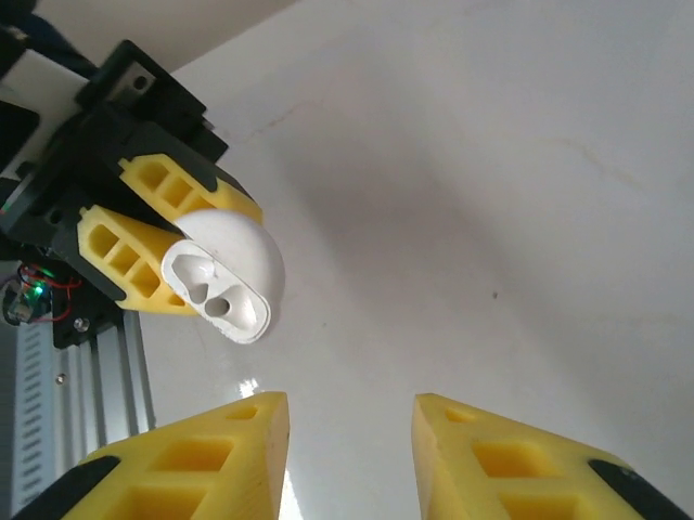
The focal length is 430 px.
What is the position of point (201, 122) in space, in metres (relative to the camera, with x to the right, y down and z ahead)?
(-0.071, -0.068, 0.209)

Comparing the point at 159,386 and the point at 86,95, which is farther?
the point at 159,386

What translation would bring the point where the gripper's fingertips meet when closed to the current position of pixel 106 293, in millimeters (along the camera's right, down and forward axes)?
(-98, -20, 77)

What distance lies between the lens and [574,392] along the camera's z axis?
0.871ft

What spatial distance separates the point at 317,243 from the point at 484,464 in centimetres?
31.3

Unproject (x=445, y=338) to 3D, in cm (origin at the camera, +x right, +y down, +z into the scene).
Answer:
(7.2, 5.6, 30.5)

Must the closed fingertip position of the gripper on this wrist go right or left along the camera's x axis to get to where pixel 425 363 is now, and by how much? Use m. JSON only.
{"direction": "right", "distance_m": 0.056}

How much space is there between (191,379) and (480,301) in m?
0.24

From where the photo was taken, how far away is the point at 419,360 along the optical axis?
303 mm

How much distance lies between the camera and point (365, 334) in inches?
12.74

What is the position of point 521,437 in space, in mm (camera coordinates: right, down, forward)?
(29, 29, 70)

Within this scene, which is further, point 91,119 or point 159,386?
point 159,386

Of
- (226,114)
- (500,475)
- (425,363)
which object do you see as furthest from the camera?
(226,114)

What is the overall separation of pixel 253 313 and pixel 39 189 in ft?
0.34

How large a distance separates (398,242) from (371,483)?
0.18 metres

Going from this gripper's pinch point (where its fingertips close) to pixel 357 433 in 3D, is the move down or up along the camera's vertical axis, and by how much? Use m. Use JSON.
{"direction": "down", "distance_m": 0.086}

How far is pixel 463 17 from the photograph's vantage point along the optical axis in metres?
0.46

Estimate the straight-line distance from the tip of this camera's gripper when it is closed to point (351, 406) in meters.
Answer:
0.22

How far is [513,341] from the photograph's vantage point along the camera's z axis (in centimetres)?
29.0

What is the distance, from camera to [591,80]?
0.37 m

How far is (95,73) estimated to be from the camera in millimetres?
173

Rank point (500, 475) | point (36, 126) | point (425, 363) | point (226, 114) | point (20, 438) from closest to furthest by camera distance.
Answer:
point (500, 475)
point (36, 126)
point (425, 363)
point (20, 438)
point (226, 114)

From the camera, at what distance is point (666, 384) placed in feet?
0.83

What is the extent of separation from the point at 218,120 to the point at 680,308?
0.47m

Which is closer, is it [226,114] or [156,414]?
[156,414]

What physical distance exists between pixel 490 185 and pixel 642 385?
0.583 feet

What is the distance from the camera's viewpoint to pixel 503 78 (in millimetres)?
400
